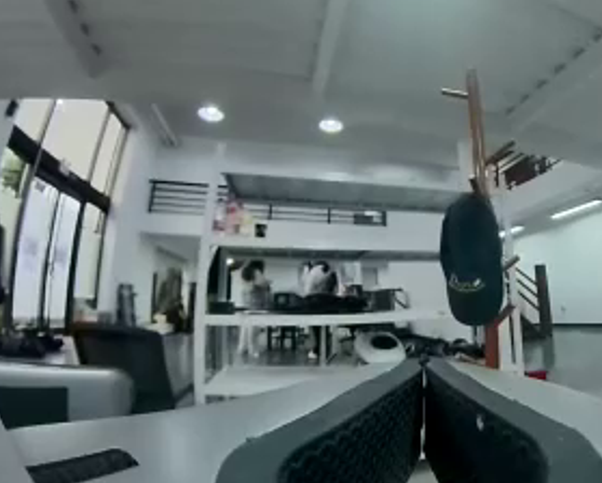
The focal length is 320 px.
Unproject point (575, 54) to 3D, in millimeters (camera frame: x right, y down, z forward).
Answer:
(1973, -1446, 1613)

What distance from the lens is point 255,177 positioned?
2062mm

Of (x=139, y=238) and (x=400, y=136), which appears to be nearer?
(x=400, y=136)

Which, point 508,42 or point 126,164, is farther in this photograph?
point 126,164

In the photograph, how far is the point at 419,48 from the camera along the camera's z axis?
202.6 cm

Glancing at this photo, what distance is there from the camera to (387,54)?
2.161 metres

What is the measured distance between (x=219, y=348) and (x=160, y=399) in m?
1.805

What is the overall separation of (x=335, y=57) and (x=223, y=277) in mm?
1808

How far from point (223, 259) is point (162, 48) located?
1671 mm

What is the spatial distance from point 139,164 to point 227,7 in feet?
19.421

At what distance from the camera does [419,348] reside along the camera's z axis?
88.13 inches

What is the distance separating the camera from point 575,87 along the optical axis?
1710mm

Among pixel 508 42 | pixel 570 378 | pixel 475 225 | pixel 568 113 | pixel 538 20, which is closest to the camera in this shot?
pixel 475 225

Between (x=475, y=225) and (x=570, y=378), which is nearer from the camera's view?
(x=475, y=225)

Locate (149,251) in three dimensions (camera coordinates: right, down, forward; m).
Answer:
(-3.232, 0.234, 7.210)

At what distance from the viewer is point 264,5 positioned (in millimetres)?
1866

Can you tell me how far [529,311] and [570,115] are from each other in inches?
151.84

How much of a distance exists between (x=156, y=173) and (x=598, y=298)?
29.218ft

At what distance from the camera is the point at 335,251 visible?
197.3cm

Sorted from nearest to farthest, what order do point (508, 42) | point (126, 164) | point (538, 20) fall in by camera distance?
point (538, 20), point (508, 42), point (126, 164)

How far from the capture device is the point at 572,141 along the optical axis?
8.809 feet

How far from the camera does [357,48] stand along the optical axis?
7.027 ft

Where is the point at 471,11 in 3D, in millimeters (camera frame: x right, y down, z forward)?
(990, -1498, 1579)
